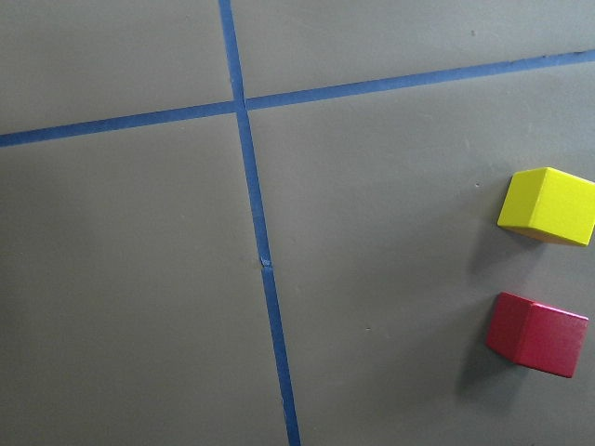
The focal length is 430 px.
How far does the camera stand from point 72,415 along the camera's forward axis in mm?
355

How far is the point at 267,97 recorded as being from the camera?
14.13 inches

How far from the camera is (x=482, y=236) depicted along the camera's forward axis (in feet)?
1.217

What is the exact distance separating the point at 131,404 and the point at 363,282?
0.716 feet

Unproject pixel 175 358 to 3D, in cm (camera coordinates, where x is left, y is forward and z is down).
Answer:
(10.2, 35.9, 11.0)

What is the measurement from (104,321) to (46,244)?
0.257ft

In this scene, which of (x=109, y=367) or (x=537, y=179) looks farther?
(x=109, y=367)

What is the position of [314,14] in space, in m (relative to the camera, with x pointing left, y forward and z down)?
(-0.014, 0.359, -0.176)

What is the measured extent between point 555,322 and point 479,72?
212mm

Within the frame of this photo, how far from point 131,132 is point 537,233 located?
33.3cm

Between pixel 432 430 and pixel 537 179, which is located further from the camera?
pixel 432 430

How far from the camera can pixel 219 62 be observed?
0.356 metres

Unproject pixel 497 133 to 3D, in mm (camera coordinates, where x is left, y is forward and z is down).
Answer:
(-171, 370, -79)

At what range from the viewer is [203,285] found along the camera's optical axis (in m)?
0.359

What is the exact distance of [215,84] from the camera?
0.356 meters

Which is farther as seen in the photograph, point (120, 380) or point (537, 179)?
point (120, 380)

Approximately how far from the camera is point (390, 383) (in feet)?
1.211

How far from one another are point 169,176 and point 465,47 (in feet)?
0.890

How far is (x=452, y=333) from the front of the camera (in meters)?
0.371

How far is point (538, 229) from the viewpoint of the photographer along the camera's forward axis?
32.2 centimetres

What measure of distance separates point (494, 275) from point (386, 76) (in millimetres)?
193
